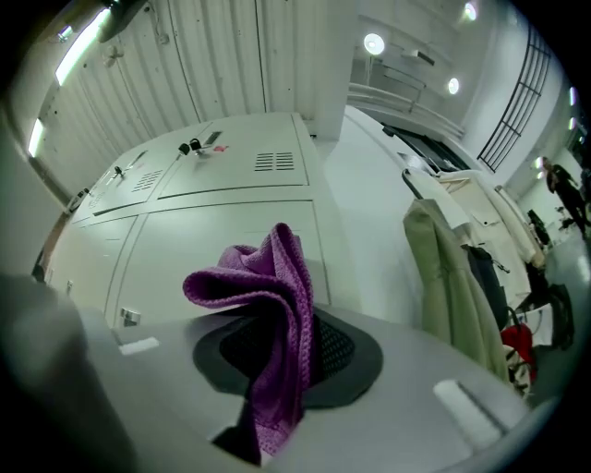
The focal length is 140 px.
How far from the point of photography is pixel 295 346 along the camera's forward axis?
7.9 cm

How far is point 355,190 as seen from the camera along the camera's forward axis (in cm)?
87.2

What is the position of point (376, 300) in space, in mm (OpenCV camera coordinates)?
(363, 291, 519)

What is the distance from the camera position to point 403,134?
278.3 cm

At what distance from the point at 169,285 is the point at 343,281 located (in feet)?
0.615

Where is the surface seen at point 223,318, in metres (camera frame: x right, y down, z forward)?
(-0.043, 0.053, 0.075)

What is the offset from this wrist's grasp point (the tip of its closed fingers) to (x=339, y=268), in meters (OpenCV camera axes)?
(0.056, -0.017, 0.033)

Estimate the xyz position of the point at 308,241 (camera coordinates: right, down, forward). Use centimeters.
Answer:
(1.8, 0.9, 15.4)

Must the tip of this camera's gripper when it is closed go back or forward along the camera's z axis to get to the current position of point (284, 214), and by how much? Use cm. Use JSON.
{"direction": "forward", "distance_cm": 6.6}

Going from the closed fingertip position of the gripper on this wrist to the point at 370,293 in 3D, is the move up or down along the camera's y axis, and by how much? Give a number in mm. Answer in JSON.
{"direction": "down", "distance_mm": 207}

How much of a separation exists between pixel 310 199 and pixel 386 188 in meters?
1.021

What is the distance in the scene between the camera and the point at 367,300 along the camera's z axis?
521 mm

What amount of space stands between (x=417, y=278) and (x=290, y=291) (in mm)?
812

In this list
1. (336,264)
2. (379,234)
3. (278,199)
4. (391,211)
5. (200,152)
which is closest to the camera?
(336,264)

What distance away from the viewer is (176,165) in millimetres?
240

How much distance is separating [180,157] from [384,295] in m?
0.865

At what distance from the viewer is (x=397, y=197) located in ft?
2.811

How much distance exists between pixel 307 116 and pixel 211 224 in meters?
1.708

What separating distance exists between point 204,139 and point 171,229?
31.2 centimetres

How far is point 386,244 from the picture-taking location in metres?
0.659

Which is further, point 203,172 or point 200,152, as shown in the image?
point 200,152

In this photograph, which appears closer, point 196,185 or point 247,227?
point 247,227

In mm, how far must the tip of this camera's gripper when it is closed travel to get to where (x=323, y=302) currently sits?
40

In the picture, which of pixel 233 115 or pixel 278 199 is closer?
pixel 278 199

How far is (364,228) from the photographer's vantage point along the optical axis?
712mm

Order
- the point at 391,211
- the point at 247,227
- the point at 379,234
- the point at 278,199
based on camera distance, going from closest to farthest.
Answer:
the point at 247,227, the point at 278,199, the point at 379,234, the point at 391,211

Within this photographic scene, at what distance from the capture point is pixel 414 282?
1.784 feet
